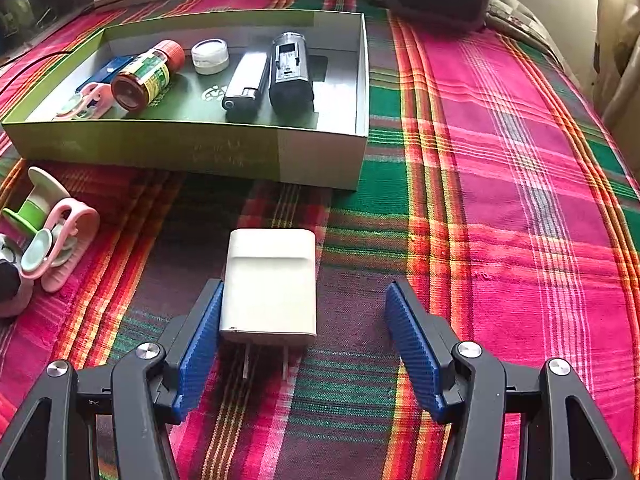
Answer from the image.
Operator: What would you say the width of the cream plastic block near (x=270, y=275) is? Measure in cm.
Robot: It's about 3.1 cm across.
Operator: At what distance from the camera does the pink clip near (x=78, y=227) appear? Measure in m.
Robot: Maybe 0.129 m.
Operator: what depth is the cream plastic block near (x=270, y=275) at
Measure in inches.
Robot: The depth is 4.3 in.
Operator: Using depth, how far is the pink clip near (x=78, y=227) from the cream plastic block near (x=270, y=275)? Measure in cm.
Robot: It's about 9.9 cm.
